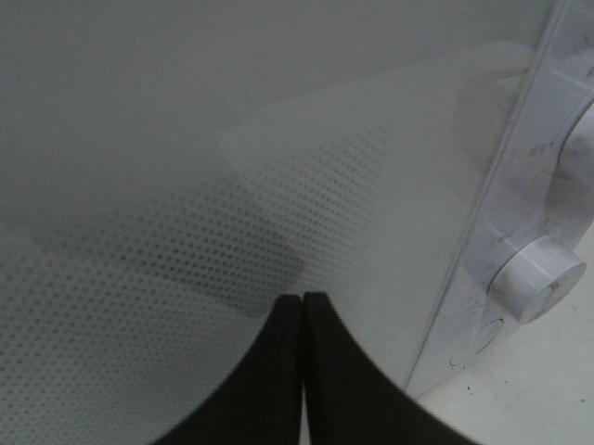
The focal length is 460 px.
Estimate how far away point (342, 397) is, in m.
0.073
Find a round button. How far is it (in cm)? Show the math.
Location: (541, 273)
Opposite edges: (508, 311), (564, 246)
Size in the image = sqrt((564 - 508)^2 + (311 - 246)^2) = 86 px
Actual size ≈ 4.2 cm
Depth = focal length * actual size / size in the image = 460 * 4.2 / 86 = 22.5 cm
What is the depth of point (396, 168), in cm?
13.8
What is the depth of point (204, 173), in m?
0.099
